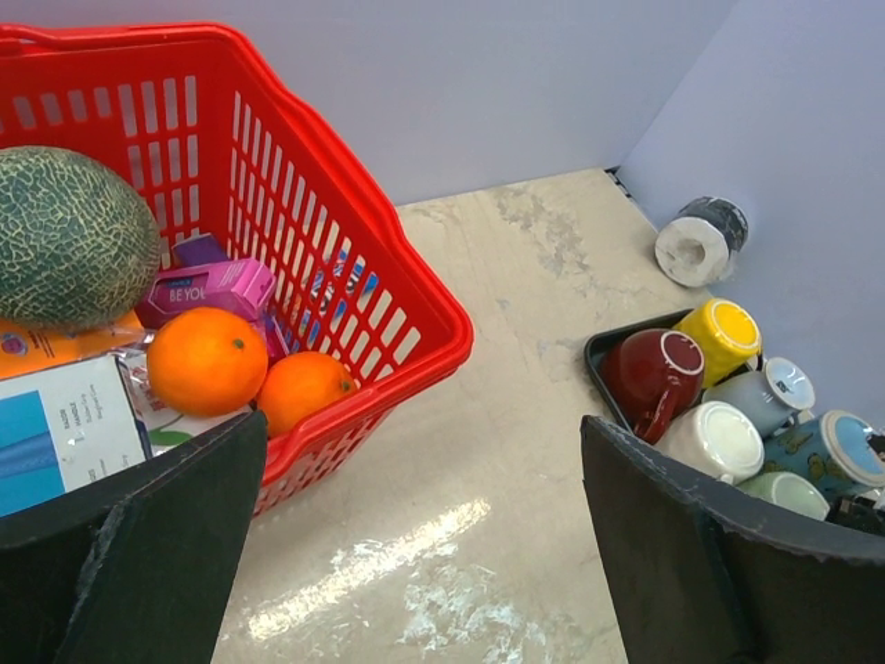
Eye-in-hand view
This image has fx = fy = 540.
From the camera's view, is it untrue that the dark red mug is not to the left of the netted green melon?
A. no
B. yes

A

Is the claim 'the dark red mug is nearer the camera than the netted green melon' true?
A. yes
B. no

B

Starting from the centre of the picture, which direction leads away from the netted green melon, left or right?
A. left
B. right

B

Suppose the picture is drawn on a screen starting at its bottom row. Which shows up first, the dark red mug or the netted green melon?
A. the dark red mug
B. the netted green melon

A

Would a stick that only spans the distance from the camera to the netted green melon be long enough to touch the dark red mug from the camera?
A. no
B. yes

A

